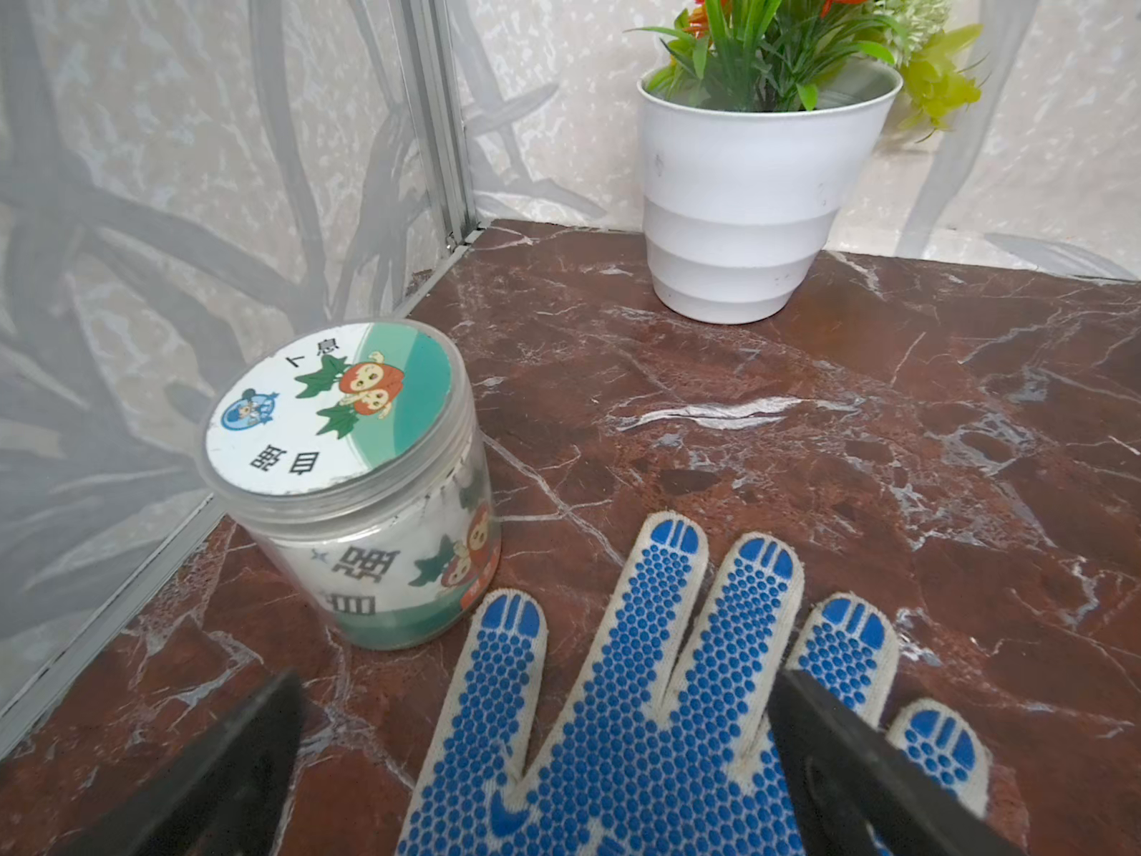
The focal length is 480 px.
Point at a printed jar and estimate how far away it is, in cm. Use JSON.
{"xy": [341, 460], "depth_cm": 13.2}
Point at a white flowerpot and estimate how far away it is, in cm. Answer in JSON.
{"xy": [751, 180], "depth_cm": 23.3}
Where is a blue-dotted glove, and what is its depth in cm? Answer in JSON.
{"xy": [656, 774], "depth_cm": 14.8}
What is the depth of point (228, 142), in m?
0.278
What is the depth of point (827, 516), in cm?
21.0
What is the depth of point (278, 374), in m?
0.161
